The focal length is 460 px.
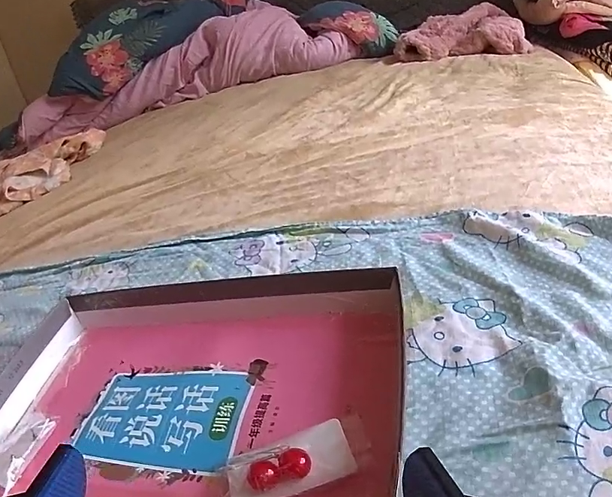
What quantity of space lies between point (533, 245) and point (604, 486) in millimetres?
225

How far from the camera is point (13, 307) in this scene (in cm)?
46.9

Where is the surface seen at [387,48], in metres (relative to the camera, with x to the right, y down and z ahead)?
(0.275, -0.655, 1.389)

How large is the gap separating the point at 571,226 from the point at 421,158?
0.251 m

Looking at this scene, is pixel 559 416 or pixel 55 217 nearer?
pixel 559 416

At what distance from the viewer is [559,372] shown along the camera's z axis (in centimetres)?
24.7

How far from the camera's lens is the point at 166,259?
1.572 feet

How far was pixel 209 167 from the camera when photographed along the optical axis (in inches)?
29.34

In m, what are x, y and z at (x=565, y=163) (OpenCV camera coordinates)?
(0.341, -0.125, 0.532)

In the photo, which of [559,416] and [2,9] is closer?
[559,416]

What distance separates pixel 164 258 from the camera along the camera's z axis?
48.1 centimetres

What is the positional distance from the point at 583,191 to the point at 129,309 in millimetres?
496

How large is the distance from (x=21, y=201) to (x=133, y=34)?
2.323ft

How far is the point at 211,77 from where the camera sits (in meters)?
1.421

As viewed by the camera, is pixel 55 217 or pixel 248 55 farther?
pixel 248 55

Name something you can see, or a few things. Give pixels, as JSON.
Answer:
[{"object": "shallow box", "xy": [395, 381]}]

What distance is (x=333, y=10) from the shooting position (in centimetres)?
138.5

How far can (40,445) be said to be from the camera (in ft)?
0.855
